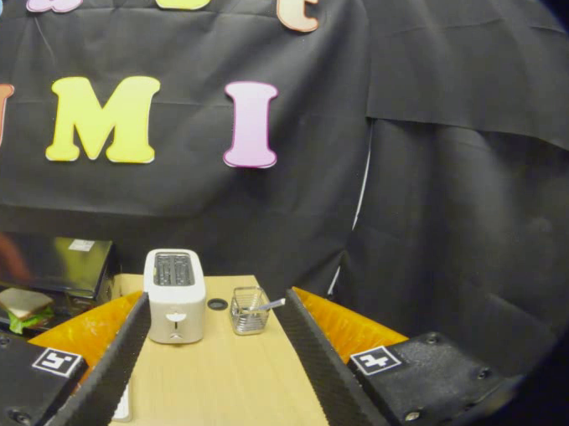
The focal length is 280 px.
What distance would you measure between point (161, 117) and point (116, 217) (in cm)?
37.7

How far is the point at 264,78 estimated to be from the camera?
75.6cm

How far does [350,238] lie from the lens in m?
1.03

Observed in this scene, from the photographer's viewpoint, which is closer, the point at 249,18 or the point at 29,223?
the point at 29,223

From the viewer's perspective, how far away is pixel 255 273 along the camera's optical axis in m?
0.94

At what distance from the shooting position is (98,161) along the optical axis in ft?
2.11

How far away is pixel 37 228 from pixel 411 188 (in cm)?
121.1

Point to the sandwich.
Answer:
(23, 304)

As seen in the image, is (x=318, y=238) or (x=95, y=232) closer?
(x=95, y=232)

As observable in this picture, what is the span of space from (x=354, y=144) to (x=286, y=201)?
351mm

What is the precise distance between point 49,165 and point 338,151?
969 millimetres

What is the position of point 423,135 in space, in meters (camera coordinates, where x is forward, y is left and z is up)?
(0.735, -0.456, 0.252)

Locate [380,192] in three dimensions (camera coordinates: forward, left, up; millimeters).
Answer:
(906, -344, 71)

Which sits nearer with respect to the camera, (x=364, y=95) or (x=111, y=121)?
(x=111, y=121)

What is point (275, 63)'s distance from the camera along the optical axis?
29.71 inches

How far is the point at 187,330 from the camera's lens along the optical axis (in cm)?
47.7

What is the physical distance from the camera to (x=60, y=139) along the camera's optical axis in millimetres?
571

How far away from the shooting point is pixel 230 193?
819mm
